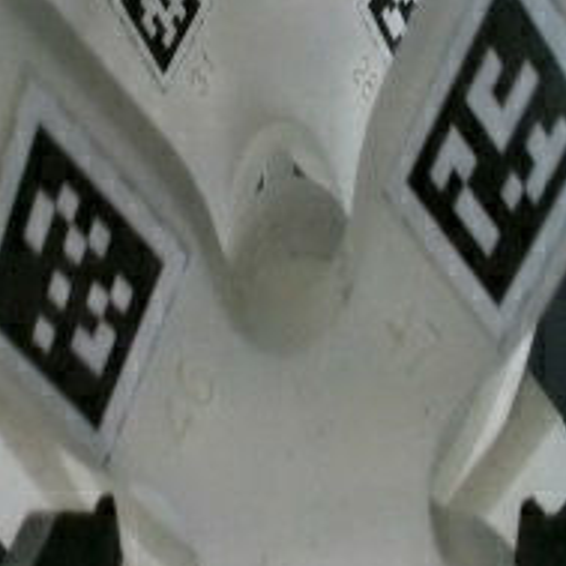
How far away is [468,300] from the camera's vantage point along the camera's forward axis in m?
0.076

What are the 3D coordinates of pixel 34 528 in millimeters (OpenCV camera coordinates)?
(-38, 21, 73)

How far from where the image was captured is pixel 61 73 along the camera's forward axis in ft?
0.221

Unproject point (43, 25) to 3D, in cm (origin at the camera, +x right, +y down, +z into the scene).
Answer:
(-3.4, -2.1, 6.8)

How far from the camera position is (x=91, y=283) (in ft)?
0.239

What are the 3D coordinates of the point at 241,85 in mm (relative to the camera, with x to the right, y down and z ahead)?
(-16, -42, 177)

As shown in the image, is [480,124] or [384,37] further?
[384,37]

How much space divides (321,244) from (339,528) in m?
0.034

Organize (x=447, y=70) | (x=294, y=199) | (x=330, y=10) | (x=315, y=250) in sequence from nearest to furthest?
1. (x=447, y=70)
2. (x=315, y=250)
3. (x=294, y=199)
4. (x=330, y=10)

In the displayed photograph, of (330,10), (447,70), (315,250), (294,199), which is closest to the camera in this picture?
(447,70)

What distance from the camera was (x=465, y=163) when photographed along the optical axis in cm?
7.2

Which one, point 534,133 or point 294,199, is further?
point 294,199

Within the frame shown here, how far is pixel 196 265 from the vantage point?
0.074 metres

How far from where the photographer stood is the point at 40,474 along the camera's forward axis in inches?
6.96

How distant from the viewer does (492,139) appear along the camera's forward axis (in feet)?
0.232

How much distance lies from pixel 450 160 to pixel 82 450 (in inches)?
2.53

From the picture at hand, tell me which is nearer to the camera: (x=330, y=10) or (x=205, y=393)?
(x=205, y=393)

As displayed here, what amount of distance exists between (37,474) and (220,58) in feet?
0.361

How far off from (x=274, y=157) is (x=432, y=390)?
0.101m

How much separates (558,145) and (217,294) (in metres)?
0.053

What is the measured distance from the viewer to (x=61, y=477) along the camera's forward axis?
0.183 meters

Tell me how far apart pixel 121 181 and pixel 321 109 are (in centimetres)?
12.0

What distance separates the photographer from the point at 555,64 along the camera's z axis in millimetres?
68
